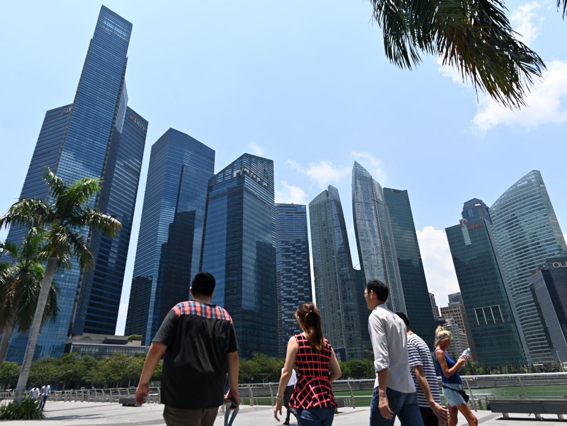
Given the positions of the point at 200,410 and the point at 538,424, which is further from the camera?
the point at 538,424

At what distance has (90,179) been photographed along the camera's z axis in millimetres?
15788

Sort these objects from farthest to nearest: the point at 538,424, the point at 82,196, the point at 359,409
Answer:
the point at 82,196
the point at 359,409
the point at 538,424

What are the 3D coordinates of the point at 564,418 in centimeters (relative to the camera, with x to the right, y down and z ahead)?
(670, 490, 798)

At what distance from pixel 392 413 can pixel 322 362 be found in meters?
0.78

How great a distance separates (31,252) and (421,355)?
1992cm

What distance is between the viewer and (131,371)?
6816 centimetres

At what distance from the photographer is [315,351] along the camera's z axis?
3.49m

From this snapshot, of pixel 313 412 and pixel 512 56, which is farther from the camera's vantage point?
pixel 512 56

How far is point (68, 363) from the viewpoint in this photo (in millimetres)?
74856

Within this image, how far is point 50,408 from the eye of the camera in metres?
21.9

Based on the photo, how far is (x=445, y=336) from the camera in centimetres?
531

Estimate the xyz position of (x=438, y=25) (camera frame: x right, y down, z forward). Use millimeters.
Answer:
(2013, -2430, 4325)

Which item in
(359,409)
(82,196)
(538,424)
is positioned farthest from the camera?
(82,196)

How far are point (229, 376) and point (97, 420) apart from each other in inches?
523

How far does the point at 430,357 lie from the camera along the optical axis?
4581 mm

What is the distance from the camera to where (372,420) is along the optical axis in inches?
134

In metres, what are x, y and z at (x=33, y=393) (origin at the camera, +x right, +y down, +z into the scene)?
(-13.93, 10.04, 18.01)

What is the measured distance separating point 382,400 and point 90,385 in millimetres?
93901

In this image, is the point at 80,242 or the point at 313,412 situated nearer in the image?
the point at 313,412

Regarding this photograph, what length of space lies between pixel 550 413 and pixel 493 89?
7.86 m

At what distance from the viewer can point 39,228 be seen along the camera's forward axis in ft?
49.5

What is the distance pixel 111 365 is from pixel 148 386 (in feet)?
270
